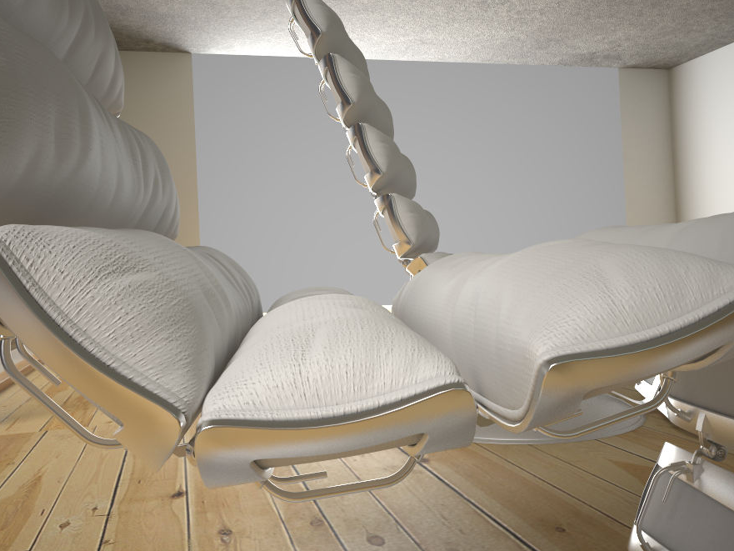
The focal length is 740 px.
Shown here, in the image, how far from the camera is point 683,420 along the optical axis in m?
0.82

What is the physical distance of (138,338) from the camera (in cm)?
32

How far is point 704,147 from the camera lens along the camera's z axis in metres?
7.72

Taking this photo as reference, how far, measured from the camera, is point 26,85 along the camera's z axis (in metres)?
0.37

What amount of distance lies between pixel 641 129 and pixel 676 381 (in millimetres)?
8340

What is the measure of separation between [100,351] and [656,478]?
679mm

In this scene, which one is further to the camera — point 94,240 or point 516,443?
point 516,443

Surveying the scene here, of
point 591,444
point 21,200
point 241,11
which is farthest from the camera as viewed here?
point 241,11

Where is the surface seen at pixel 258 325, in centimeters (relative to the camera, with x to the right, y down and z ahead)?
(-6, 3, 43)

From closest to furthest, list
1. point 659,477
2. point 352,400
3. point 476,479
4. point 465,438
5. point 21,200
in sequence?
point 352,400
point 465,438
point 21,200
point 659,477
point 476,479

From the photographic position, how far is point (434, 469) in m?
1.33

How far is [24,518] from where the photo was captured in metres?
1.18

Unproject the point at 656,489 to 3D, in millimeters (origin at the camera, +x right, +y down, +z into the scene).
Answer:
(335, 248, 856)

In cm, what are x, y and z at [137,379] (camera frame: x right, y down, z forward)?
(-10, 4, 32)

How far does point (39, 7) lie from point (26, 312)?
1.15 ft

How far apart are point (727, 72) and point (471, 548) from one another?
302 inches

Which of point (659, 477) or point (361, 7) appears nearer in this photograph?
point (659, 477)

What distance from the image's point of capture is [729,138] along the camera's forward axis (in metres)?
7.37

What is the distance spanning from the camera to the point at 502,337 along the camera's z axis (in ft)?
1.29

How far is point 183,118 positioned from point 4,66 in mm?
6786

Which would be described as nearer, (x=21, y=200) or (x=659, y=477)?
(x=21, y=200)

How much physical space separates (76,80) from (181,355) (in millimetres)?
219

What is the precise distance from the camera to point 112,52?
2.41 ft
